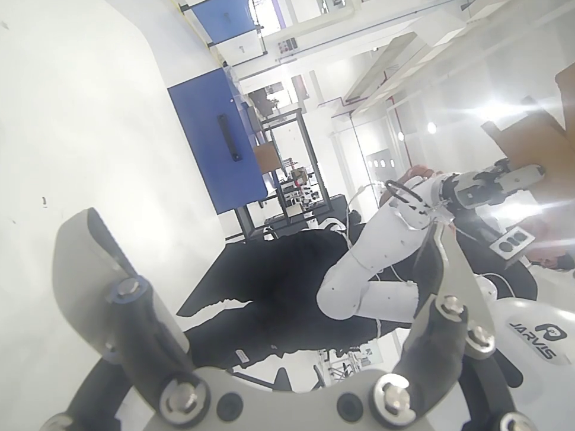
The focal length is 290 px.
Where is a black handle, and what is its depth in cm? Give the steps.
Pixel: (221, 119)
Edges: (221, 115), (237, 161)
Size in pixels = sqrt((237 - 221)^2 + (161 - 115)^2) = 49 px
Actual size: about 14.0 cm
Distance = focal length * actual size / size in pixels = 290 * 14.0 / 49 = 82.9 cm
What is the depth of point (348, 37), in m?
5.59
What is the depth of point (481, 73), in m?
5.01
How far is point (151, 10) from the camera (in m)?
2.95
